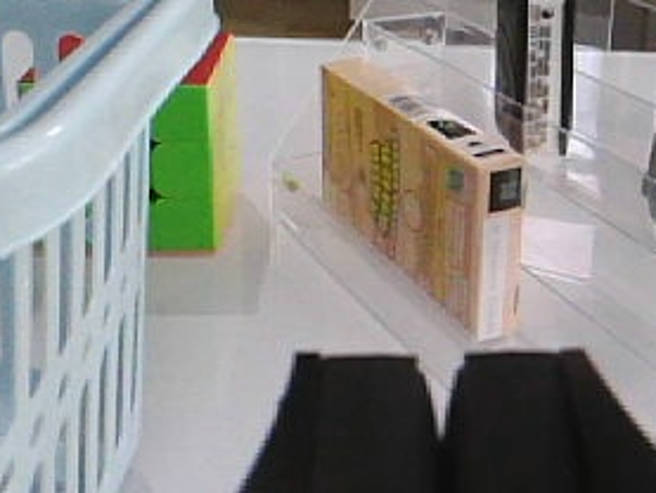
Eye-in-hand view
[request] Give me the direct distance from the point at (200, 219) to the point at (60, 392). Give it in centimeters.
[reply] 25.8
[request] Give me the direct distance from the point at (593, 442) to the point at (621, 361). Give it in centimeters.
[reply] 41.4
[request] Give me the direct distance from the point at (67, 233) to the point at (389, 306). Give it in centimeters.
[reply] 25.0
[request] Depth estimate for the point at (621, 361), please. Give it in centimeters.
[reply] 49.9
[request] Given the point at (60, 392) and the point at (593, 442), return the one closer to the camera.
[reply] point at (593, 442)
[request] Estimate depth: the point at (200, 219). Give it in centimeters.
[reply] 58.3
